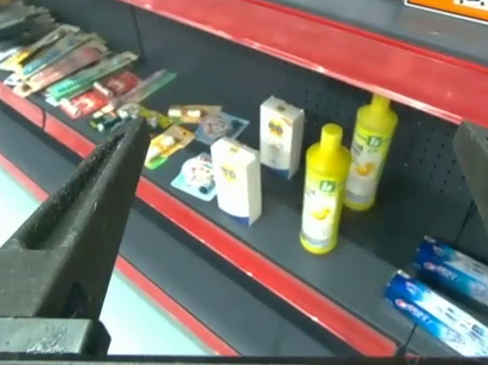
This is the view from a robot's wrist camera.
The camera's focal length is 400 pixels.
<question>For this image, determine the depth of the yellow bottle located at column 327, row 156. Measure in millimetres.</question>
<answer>Estimated at 504 mm.</answer>
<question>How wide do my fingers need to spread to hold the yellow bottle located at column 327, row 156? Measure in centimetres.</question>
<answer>Probably around 5.1 cm.</answer>
